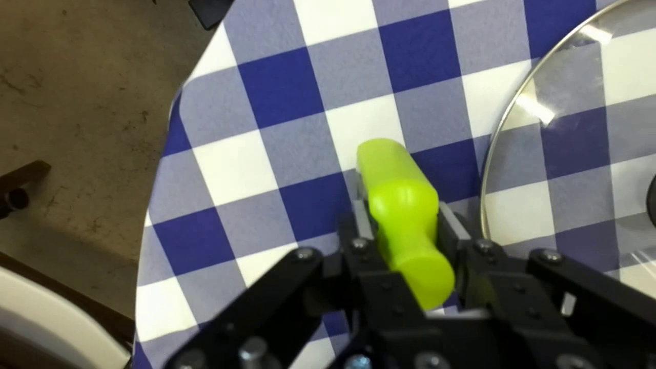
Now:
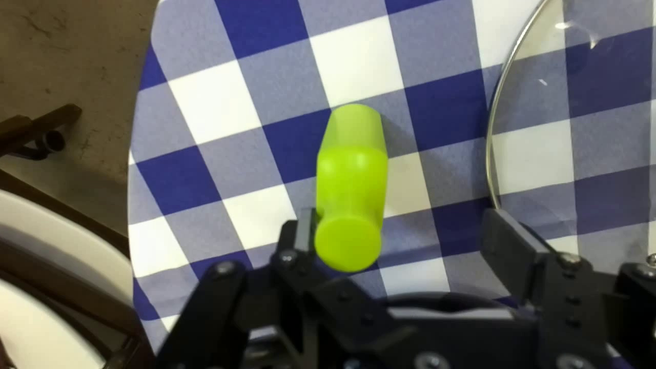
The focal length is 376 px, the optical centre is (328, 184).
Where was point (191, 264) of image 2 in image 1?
[199, 325]
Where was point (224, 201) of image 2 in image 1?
[238, 260]
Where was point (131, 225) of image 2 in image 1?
[140, 287]
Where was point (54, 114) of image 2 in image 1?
[20, 171]
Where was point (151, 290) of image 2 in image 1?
[155, 354]
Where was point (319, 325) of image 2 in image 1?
on the gripper
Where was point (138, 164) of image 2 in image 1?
[155, 225]
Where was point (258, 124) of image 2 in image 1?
[275, 186]
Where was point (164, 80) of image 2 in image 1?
[189, 147]
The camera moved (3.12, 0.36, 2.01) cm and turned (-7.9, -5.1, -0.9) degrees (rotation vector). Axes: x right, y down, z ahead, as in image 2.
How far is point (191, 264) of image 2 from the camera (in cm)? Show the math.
In image 1: (199, 325)
Lens distortion: small
With the camera's turn undone = (199, 325) rotated by (7.9, 5.1, 0.9) degrees = (238, 264)
Shift in x = 238 − 191 = 47 px
Pixels from centre = 238 − 328 = -90 px
Depth = (focal length × move right − pixels from centre × move ahead) / shift = (376 × 3.12 − (-90) × 2.01) / 47 = (1173.12 − (-180.9)) / 47 = 1354.02 / 47 = 28.8 cm
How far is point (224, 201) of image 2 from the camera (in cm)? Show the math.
In image 1: (238, 260)
Lens distortion: small
With the camera's turn undone = (238, 260) rotated by (7.9, 5.1, 0.9) degrees = (273, 205)
Shift in x = 273 − 224 = 49 px
Pixels from centre = 273 − 328 = -55 px
Depth = (focal length × move right − pixels from centre × move ahead) / shift = (376 × 3.12 − (-55) × 2.01) / 49 = (1173.12 − (-110.55)) / 49 = 1283.67 / 49 = 26.2 cm
